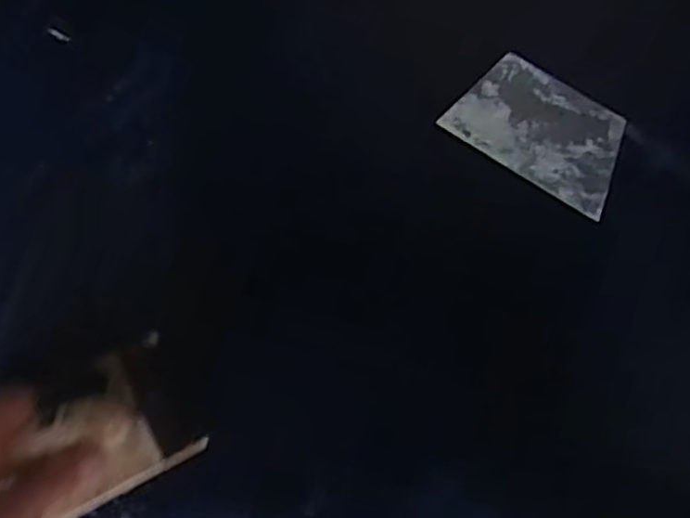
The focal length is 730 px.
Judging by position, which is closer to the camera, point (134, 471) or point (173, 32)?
point (134, 471)

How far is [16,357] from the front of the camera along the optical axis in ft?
1.603

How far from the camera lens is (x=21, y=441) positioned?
0.400 meters

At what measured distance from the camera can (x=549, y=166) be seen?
0.588m

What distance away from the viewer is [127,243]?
0.532m

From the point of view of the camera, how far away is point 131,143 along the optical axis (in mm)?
554

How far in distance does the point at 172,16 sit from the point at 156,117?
0.086 metres

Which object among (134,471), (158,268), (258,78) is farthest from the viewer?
(258,78)

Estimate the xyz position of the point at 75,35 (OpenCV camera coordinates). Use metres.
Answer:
(-0.212, -0.176, 0.581)

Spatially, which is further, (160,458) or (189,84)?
(189,84)

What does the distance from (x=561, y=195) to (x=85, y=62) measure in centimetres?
38.9

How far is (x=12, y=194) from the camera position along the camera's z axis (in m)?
0.527

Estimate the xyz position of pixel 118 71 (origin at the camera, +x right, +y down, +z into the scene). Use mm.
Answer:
(-176, -145, 571)

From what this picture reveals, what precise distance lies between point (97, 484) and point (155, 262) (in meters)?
0.160

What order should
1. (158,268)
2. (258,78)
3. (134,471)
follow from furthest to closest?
(258,78) → (158,268) → (134,471)

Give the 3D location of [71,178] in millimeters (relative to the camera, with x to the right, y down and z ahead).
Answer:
(-199, -59, 538)

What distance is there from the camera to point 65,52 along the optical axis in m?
0.576

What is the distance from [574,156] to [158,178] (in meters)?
0.334

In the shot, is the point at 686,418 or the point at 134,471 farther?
the point at 686,418

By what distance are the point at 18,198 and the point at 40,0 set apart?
17.6 cm

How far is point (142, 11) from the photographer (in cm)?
59.0

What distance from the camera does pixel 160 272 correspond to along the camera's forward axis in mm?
535
